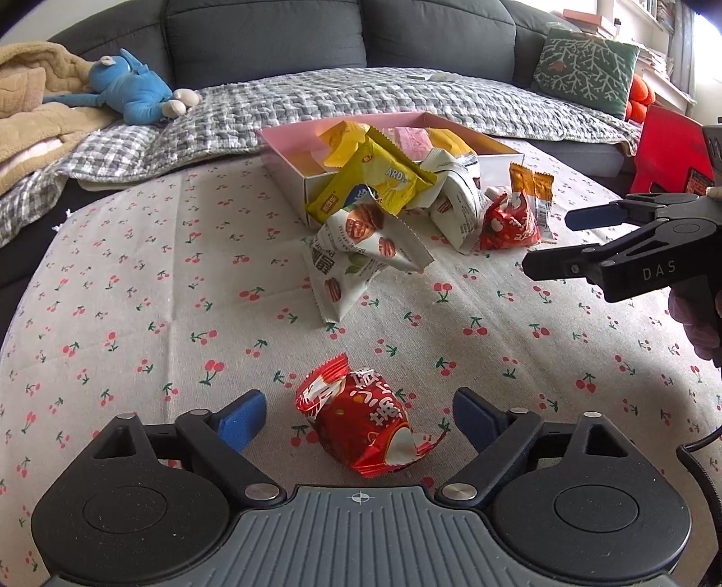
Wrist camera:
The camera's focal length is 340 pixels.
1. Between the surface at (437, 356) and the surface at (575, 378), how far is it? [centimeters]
~8.6 cm
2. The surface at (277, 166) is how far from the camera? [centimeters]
~30.6 cm
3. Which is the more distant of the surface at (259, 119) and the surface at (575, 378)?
The surface at (259, 119)
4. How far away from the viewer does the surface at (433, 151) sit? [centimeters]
~27.1 cm
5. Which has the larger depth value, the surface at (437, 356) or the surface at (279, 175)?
The surface at (279, 175)
